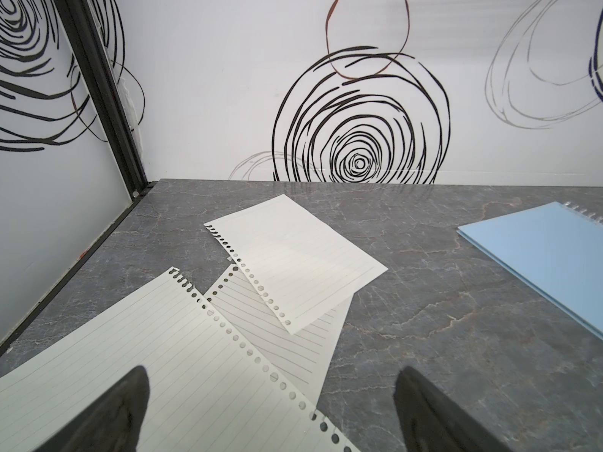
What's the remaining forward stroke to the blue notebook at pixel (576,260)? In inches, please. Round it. 7 inches more.
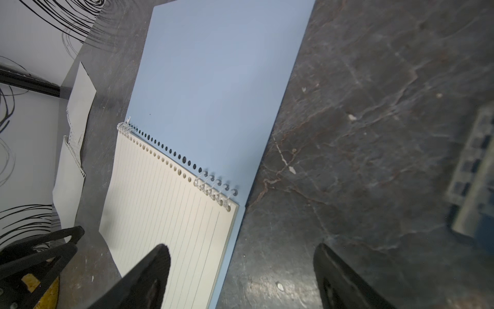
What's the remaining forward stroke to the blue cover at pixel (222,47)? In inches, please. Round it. 6 inches more.
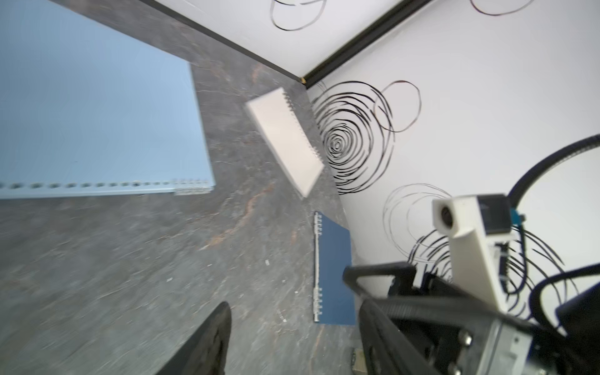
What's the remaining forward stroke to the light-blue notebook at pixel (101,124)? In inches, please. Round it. 6 inches more.
